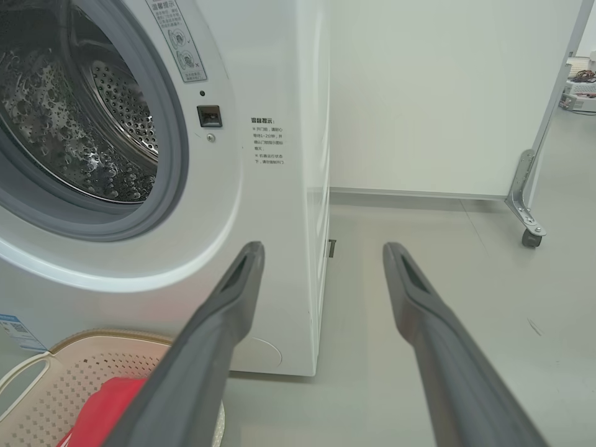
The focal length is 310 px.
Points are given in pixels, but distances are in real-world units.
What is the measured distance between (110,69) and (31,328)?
0.494 metres

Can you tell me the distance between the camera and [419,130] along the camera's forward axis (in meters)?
0.824

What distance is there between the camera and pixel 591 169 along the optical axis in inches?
47.07

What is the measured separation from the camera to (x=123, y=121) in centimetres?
66.1

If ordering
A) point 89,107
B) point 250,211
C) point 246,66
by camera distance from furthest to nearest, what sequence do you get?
1. point 89,107
2. point 250,211
3. point 246,66

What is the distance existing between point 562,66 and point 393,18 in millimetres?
416

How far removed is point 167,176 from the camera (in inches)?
12.91

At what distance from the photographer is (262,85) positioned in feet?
0.827

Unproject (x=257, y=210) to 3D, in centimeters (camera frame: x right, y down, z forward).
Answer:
(-4.2, -1.3, 32.4)

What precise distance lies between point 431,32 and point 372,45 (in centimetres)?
13.4

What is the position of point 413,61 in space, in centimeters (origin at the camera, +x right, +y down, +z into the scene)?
(28.0, -39.6, 72.8)

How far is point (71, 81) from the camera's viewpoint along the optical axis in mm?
596

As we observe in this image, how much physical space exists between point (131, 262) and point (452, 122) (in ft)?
2.644

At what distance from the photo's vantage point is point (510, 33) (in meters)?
0.658

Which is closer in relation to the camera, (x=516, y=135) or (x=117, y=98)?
(x=117, y=98)

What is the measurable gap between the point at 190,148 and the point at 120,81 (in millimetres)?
445

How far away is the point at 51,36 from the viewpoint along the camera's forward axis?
0.535m

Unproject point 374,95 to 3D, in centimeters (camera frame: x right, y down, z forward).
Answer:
(19.9, -33.6, 79.4)

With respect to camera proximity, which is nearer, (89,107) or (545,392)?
(545,392)

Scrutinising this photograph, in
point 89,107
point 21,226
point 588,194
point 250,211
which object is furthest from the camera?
point 588,194

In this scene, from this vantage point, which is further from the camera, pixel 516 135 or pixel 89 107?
pixel 516 135

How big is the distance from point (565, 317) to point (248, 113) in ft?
2.469

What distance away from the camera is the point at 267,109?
263mm
